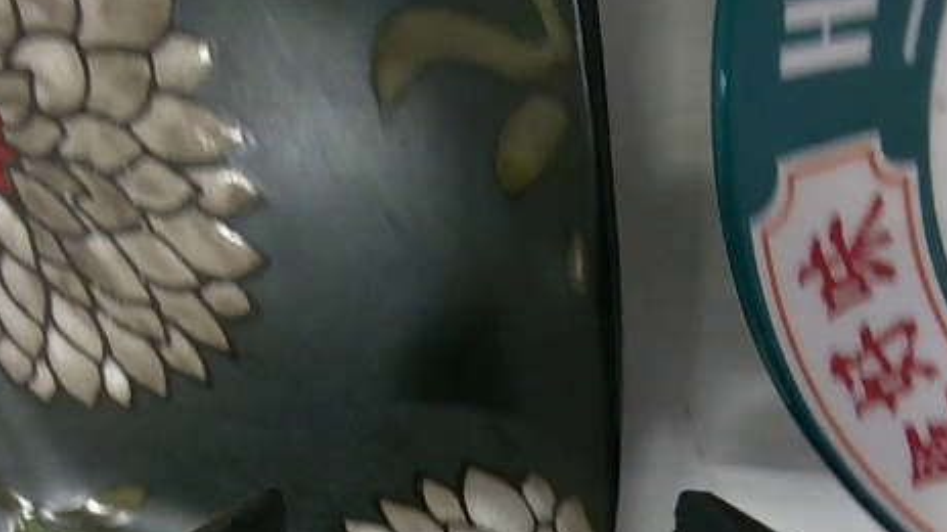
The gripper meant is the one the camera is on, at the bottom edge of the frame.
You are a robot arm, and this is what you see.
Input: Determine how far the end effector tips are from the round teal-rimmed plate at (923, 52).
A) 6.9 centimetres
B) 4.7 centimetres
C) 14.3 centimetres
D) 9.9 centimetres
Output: D
